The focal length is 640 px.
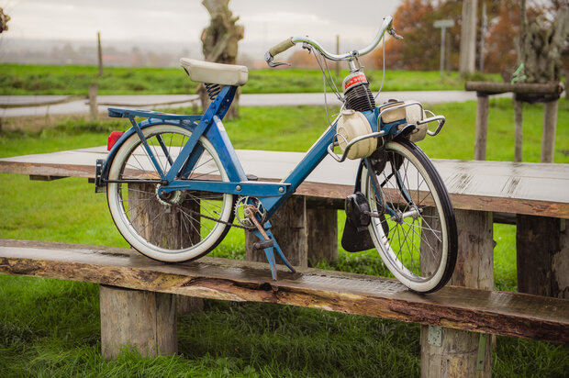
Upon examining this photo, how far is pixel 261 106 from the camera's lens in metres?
13.1

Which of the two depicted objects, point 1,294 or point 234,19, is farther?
point 234,19

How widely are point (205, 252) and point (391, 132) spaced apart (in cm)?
111

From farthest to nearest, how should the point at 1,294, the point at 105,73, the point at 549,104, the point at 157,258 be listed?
the point at 105,73 > the point at 549,104 > the point at 1,294 > the point at 157,258

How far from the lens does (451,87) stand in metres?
18.2

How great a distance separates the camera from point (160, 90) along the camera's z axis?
16.1m

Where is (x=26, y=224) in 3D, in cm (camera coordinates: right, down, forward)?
(-248, 34, 611)

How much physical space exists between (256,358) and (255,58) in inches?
710

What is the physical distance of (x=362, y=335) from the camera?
376 cm

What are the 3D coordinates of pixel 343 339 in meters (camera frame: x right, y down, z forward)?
(0.34, 0.87, 3.71)

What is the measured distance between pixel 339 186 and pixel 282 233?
3.53 ft

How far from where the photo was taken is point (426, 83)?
61.2ft

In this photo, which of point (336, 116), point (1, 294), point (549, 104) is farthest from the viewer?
point (549, 104)

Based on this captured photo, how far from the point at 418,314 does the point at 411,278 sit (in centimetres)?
18

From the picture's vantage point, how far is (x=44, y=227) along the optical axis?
19.8ft

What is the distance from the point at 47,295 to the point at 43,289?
0.49 ft

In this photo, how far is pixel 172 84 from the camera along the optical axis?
16.8 metres

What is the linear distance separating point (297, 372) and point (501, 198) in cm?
135

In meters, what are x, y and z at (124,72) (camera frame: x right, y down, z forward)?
(-4.66, -3.38, 18.52)

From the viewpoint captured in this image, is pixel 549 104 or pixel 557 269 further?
pixel 549 104

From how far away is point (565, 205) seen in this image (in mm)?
2609

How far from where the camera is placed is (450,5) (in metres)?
28.1

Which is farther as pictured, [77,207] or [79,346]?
[77,207]
